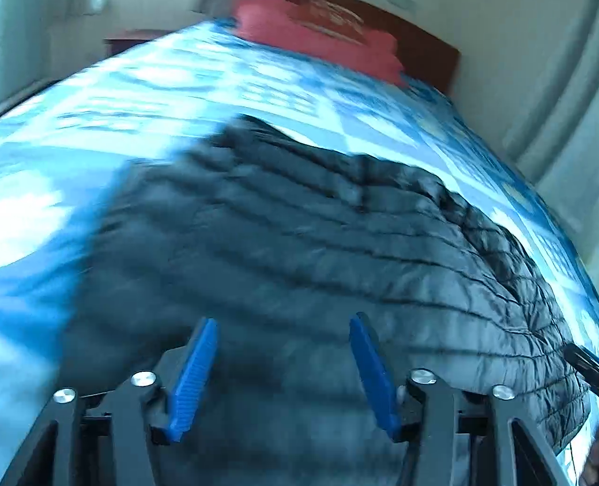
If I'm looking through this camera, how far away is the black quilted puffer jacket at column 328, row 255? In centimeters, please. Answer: 18.4 centimeters
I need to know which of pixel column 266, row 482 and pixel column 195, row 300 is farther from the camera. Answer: pixel column 195, row 300
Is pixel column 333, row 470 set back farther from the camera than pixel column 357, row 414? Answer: no
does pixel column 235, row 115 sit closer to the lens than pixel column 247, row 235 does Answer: no
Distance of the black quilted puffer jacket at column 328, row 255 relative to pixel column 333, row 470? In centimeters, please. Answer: 12.7 centimeters
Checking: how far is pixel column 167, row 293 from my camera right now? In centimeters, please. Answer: 13.1 centimeters
